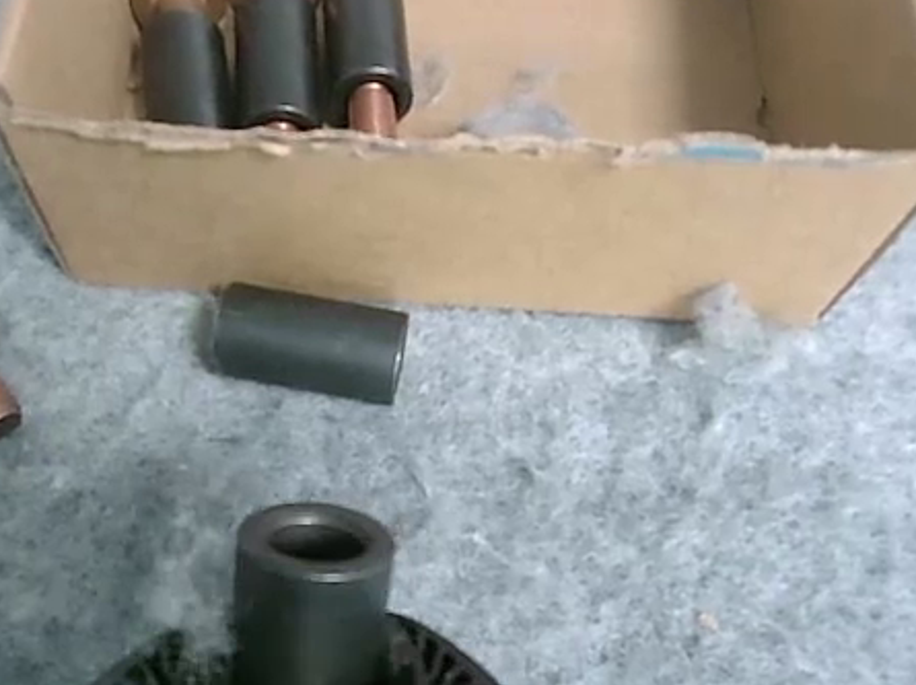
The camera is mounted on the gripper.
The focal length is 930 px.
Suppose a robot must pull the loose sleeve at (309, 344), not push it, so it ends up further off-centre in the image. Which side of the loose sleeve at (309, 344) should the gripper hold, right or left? left
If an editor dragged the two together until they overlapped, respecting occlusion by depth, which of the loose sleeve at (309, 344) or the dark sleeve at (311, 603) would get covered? the loose sleeve
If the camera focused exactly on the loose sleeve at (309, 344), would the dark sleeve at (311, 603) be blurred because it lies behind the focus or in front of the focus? in front of the focus
